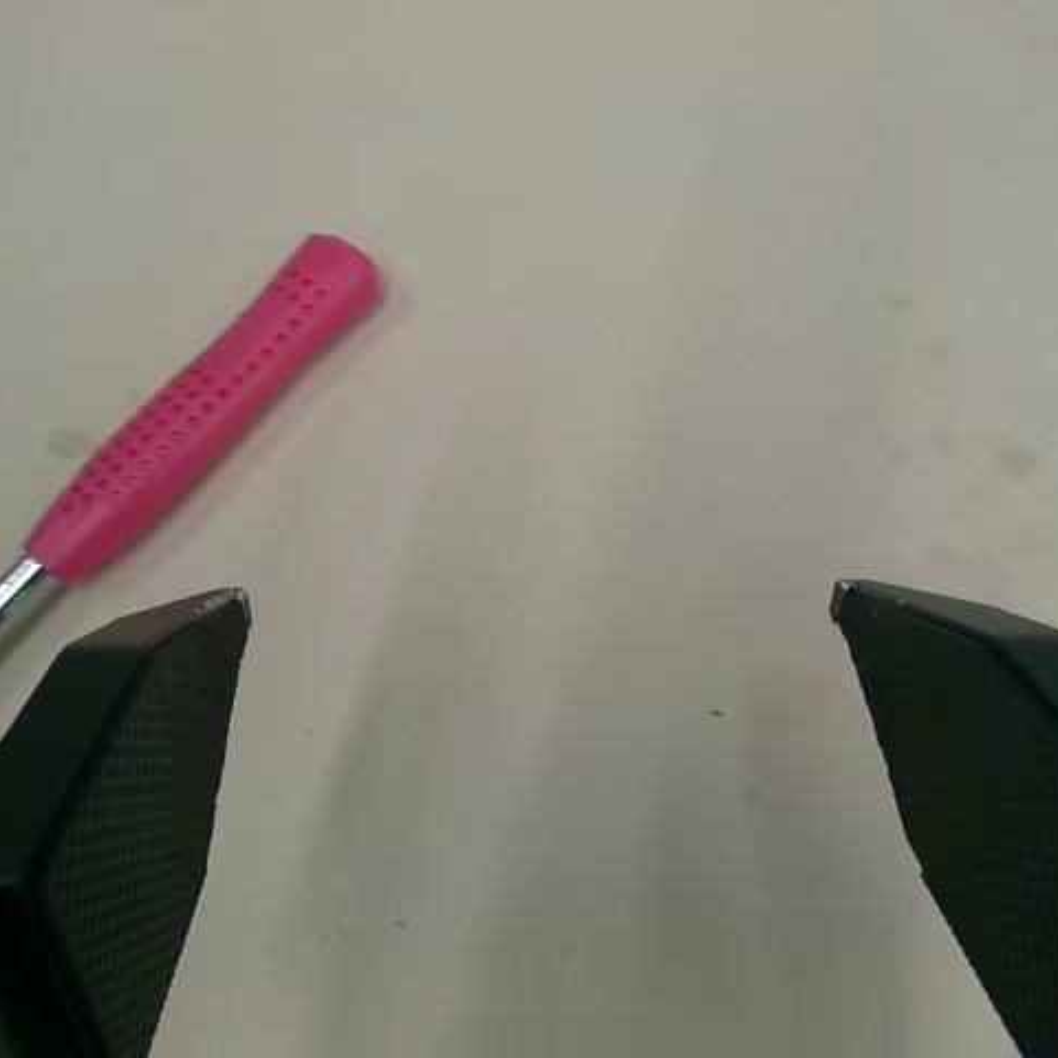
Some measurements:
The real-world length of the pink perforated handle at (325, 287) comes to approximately 9.9 centimetres.
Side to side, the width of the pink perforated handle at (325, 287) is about 1.9 centimetres.
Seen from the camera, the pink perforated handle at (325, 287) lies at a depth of 20.1 centimetres.
